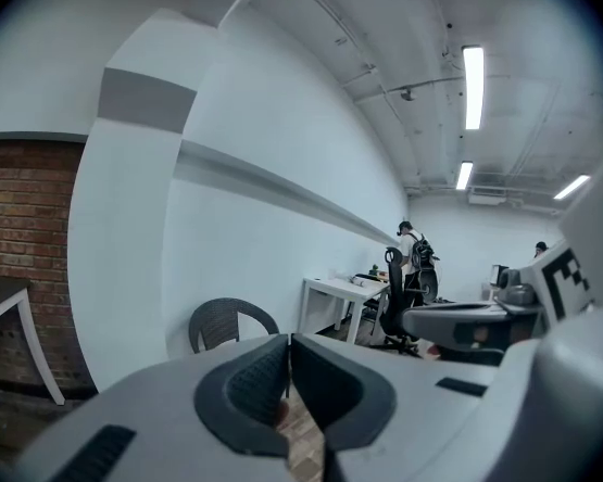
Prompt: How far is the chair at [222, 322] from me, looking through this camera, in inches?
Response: 32.7 in

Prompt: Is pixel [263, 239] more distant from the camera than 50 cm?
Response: Yes

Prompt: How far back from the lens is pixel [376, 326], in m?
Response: 1.863 m

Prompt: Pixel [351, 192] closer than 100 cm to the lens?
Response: No

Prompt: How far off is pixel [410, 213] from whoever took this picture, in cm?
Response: 467.6 cm

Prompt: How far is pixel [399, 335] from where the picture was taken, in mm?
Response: 1453 mm

